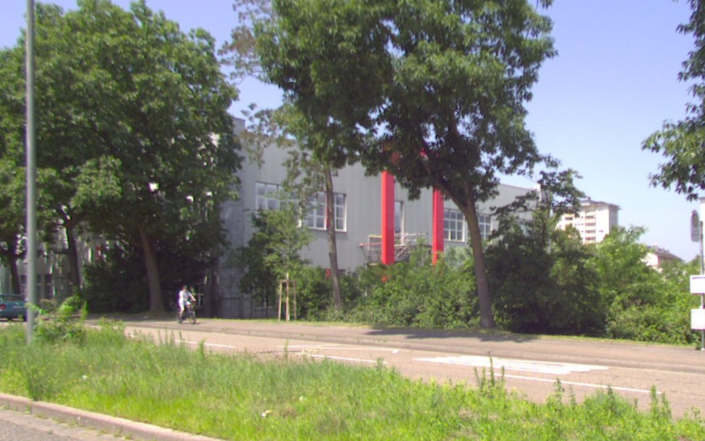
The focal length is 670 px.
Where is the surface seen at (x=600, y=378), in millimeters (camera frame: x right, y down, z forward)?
(4358, 2698, 11248)

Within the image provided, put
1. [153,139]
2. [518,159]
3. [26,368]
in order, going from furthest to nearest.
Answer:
[153,139], [518,159], [26,368]

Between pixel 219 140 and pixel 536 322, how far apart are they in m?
30.4

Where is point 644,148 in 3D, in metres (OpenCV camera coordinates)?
(7.89, -1.93, 17.48)

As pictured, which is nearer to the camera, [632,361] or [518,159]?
[632,361]

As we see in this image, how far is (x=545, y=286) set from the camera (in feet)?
78.9

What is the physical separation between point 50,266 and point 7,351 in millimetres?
66288

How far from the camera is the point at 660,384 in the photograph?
34.7ft

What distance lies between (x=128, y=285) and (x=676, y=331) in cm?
3470

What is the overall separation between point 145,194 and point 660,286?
26456mm

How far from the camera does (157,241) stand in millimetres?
39146

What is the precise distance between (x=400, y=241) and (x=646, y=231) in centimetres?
3291

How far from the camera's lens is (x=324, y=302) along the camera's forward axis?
3871 cm

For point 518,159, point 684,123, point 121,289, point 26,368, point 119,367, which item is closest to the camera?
point 119,367

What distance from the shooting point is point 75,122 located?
108 ft

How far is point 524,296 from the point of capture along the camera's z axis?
78.1 ft

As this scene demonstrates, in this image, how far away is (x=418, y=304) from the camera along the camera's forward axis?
32879 mm

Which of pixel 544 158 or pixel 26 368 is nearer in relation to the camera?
pixel 26 368

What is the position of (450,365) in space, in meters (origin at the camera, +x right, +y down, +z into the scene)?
(2.05, 2.94, 13.67)

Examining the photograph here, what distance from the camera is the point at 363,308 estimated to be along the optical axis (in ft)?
119

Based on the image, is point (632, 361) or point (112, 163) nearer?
point (632, 361)

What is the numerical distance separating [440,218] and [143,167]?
28.8 m

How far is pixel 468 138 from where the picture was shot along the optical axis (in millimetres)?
20980
